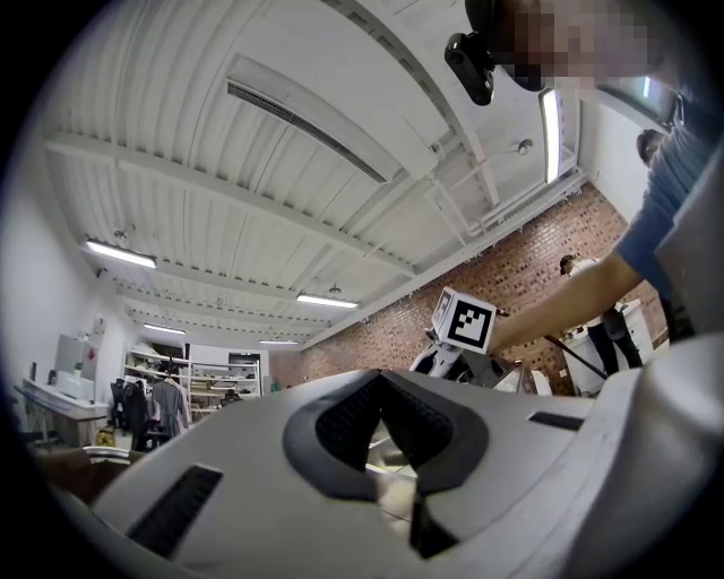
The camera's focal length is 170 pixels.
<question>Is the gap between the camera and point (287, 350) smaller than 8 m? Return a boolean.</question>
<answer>True</answer>
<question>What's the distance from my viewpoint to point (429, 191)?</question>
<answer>1.46 m</answer>
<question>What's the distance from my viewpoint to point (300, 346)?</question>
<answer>4.06 m</answer>
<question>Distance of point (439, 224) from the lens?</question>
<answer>2.28 m</answer>
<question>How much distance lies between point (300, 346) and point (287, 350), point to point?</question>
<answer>0.34 m</answer>
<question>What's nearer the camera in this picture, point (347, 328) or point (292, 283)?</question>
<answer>Point (292, 283)</answer>
